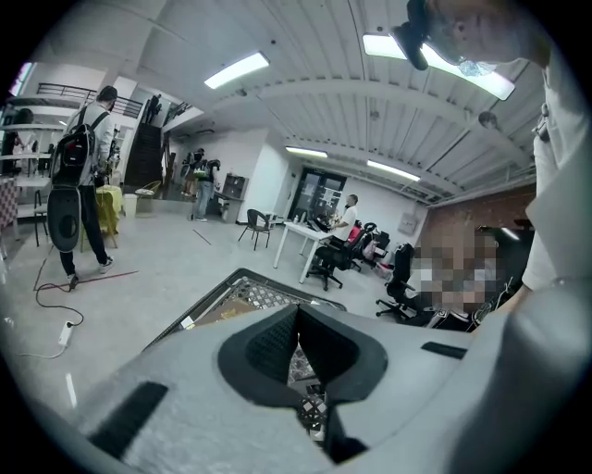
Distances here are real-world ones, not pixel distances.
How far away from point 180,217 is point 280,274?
2.699 meters

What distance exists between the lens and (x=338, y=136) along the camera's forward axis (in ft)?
8.998

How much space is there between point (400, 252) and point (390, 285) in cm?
57.3

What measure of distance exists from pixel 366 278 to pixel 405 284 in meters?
1.627

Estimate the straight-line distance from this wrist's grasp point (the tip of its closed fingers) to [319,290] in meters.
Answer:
2.023

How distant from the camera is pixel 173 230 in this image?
199.0 centimetres

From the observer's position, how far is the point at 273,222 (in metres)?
4.353

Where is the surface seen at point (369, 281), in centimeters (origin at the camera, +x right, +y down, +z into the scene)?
(163.6, 103.3, 281.4)

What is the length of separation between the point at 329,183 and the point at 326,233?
9.465 feet

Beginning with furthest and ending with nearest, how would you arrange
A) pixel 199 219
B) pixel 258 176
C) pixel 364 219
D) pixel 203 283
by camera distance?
pixel 364 219 > pixel 258 176 > pixel 199 219 > pixel 203 283

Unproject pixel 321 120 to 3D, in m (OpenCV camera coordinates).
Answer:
(0.518, -2.353, 2.353)

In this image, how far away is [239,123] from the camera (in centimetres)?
322.3

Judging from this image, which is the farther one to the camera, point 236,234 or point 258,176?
point 258,176

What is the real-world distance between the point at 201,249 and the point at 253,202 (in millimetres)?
2259

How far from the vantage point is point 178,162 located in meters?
4.561

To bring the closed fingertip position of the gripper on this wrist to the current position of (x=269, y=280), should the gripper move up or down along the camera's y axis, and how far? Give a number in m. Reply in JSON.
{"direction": "down", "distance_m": 0.185}

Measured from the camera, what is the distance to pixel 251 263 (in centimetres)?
204.0

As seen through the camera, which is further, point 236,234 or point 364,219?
point 364,219

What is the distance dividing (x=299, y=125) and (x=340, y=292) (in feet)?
11.894

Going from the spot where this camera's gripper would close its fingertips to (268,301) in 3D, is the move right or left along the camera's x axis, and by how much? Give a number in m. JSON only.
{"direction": "left", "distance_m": 0.129}

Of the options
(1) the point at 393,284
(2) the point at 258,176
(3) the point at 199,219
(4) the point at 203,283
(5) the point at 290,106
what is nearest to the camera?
(4) the point at 203,283

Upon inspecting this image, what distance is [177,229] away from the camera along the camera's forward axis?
211.4cm

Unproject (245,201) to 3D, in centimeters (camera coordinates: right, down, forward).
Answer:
(-134.5, -91.5, 353.2)

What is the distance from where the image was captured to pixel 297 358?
13.92 inches

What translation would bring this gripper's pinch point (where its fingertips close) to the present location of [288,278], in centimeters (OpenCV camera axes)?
(-12.6, 57.7, 189.6)

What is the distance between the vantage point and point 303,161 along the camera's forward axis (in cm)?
468.5

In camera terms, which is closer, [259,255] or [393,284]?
[393,284]
